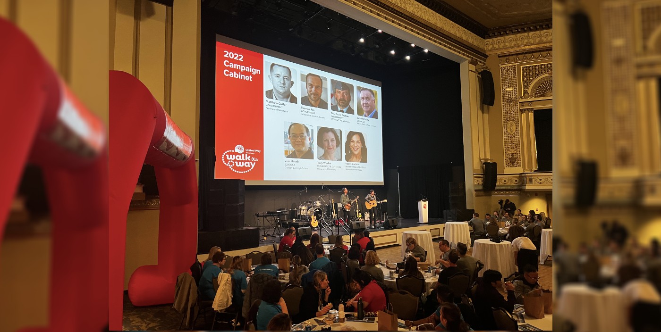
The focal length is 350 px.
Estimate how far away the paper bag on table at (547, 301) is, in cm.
326.8
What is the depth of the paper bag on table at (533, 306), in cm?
323.2
